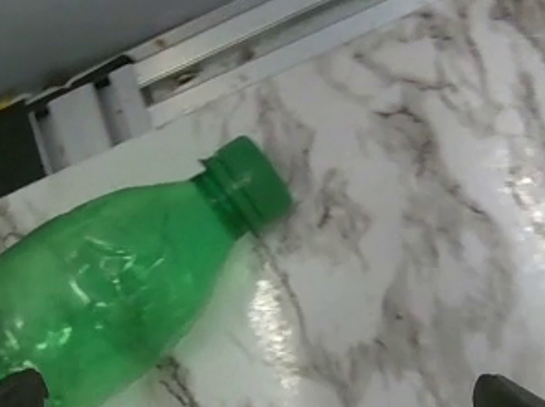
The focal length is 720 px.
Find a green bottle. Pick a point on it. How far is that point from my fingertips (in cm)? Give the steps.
Where the fingertips would meet: at (257, 391), depth ~ 14.9 cm
Green bottle: at (90, 299), depth ~ 21.7 cm
Ahead = object depth - fingertip depth = 21.7 - 14.9 = 6.8 cm
Right of the fingertips ~ -5.3 cm
Down from the fingertips ~ -1.9 cm
Total distance = sqrt(ahead**2 + right**2 + down**2) = sqrt(6.8**2 + (-5.3)**2 + (-1.9)**2) = 8.8 cm
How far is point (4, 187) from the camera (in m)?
0.304
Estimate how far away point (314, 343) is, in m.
0.255
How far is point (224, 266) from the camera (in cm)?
26.2
